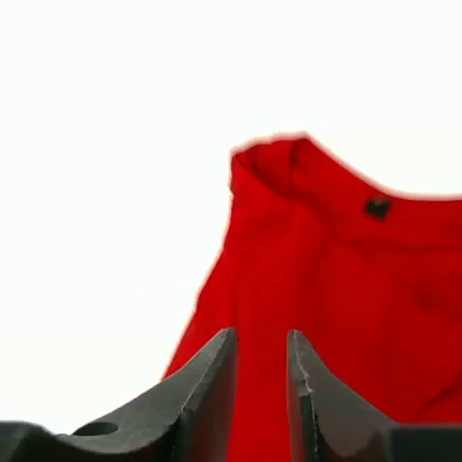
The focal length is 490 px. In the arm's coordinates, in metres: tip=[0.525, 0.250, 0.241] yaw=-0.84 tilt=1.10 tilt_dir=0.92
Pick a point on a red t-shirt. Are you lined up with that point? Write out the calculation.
Red t-shirt: pixel (379, 292)
Going straight down, the gripper lands at: (374, 358)
Gap right in the image: about 0.005 m
Gap up in the image: about 0.046 m
Image right, in the arm's axes = (cos(yaw), sin(yaw)) = (cos(-0.84), sin(-0.84)) = (0.667, -0.745)
Image up, in the arm's axes = (-sin(yaw), cos(yaw)) = (0.745, 0.667)
Move = gap right * image right + gap up * image up = 0.005 * (0.667, -0.745) + 0.046 * (0.745, 0.667) = (0.038, 0.027) m
New position = tip + move = (0.525, 0.250) + (0.038, 0.027) = (0.563, 0.277) m
Length of the move = sqrt(0.038^2 + 0.027^2) = 0.047 m
Lined up (within 0.02 m)? 0.047 >= 0.02, so no
